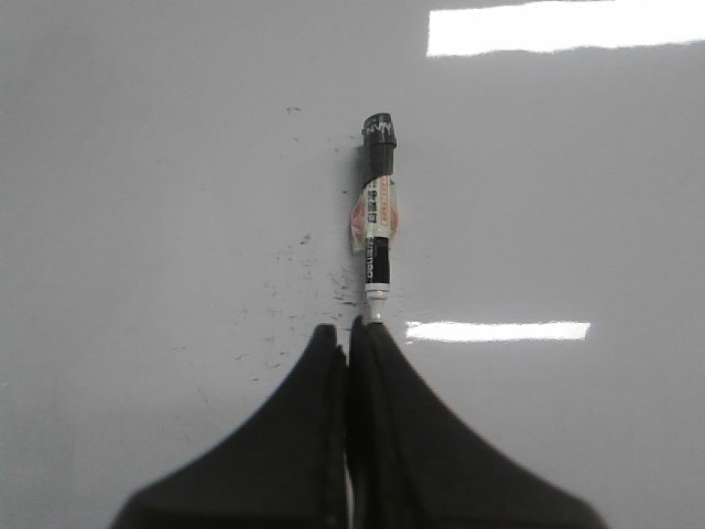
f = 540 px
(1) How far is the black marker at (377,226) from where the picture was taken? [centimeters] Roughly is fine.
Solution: ~32 centimeters.
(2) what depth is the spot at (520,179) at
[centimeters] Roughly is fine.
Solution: ~35 centimeters.
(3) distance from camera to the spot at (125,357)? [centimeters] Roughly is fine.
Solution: ~34 centimeters.
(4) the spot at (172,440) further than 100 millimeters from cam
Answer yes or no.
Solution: Yes.
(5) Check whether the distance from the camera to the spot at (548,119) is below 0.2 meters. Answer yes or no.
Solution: No.
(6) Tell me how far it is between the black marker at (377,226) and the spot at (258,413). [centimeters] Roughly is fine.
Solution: ~25 centimeters.
